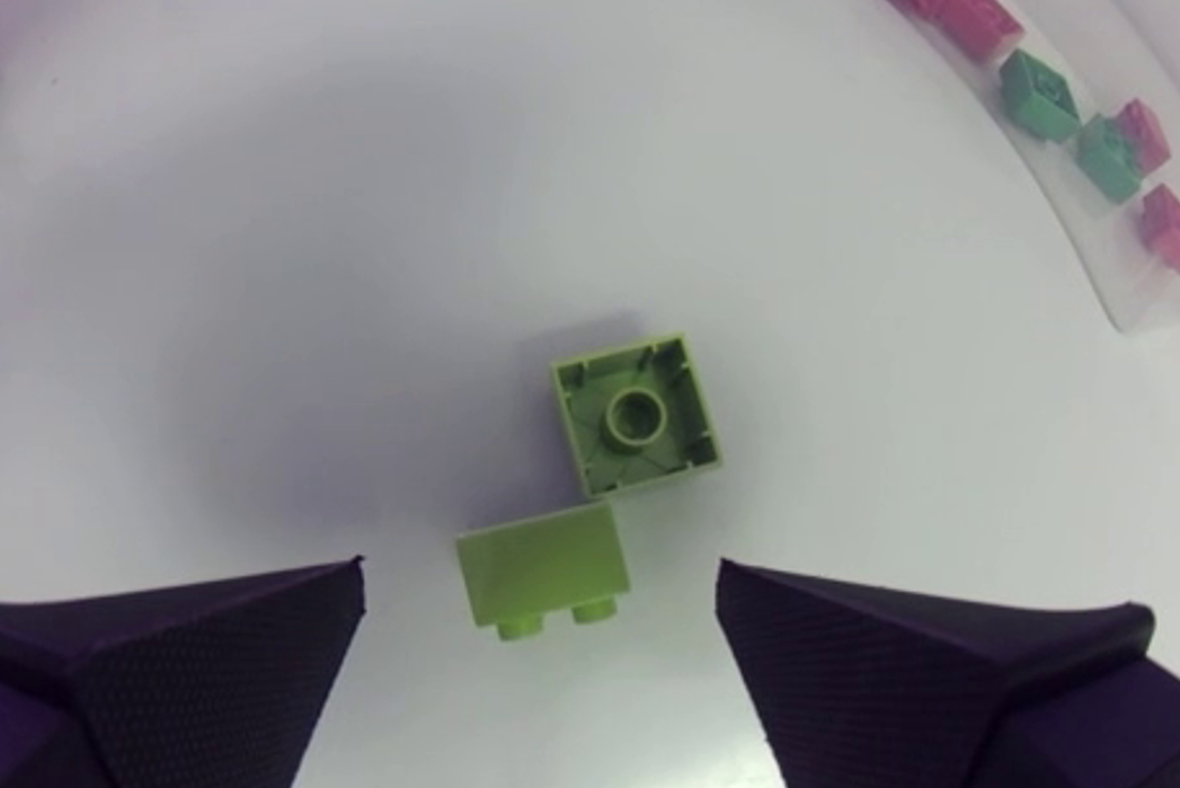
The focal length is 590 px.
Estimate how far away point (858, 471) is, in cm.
14.6
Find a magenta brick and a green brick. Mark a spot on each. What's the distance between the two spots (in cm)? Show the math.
Magenta brick: pixel (974, 24), depth: about 14.7 cm
Green brick: pixel (626, 388), depth: about 12.8 cm
Offset across the image: about 21.9 cm
Depth offset = 14.7 - 12.8 = 1.9 cm
Distance = sqrt(offset across the image^2 + depth offset^2) = sqrt(21.9^2 + 1.9^2) = 22.0 cm
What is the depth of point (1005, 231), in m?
0.161
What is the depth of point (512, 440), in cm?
14.9
